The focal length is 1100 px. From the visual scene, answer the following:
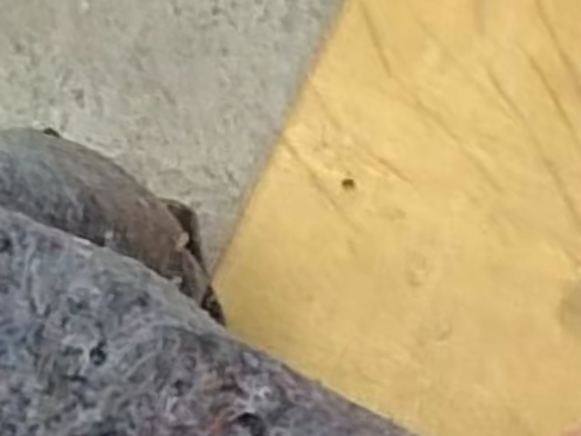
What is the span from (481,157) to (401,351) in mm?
224

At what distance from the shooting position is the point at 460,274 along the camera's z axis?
1.15 m

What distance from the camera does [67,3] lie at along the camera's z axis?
1.24 m

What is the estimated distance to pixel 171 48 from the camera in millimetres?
1230

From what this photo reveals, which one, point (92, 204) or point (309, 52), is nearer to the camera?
point (92, 204)

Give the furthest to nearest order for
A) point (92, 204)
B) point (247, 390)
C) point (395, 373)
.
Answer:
point (395, 373)
point (92, 204)
point (247, 390)

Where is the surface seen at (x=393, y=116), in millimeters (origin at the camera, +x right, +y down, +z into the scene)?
(111, -109, 1184)

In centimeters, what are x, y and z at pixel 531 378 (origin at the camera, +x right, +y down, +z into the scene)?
(24.6, 16.4, 111.6)

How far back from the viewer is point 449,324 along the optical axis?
1137 mm

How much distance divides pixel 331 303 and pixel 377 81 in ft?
0.81

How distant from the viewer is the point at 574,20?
119.8 centimetres

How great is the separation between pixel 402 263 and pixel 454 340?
96 millimetres

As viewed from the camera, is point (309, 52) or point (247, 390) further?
point (309, 52)

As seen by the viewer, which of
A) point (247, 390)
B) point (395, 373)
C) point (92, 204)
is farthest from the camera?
point (395, 373)

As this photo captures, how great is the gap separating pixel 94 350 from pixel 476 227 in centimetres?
68.7

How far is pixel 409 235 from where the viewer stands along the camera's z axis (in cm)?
115.6

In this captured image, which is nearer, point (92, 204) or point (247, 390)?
point (247, 390)

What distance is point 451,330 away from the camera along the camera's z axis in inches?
44.68

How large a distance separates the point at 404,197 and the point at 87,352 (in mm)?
674

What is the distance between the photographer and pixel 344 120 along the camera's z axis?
3.895 ft

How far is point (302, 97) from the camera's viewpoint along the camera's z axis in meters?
1.20

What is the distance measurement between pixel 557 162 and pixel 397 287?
0.22 m

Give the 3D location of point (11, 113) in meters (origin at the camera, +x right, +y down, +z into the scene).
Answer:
(-0.300, -0.113, 1.223)
